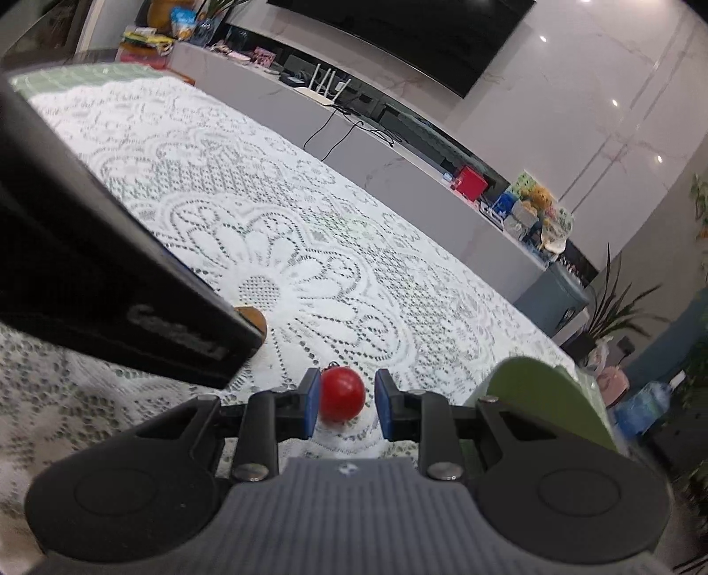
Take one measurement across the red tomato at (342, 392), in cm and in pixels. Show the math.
True size ≈ 3.1 cm
Endpoints: (341, 421), (344, 366)
Size in pixels = √((344 - 341)² + (421 - 366)²) = 55 px
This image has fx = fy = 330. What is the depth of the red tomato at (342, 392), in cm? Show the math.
Distance from the camera = focal length · true size / size in pixels = 330 · 3.1 / 55 = 18.6 cm
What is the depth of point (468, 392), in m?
0.267
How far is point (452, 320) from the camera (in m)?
0.340
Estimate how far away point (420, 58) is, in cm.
124.0
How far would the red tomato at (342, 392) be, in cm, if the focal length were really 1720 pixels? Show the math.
Distance from the camera = focal length · true size / size in pixels = 1720 · 3.1 / 55 = 96.9 cm
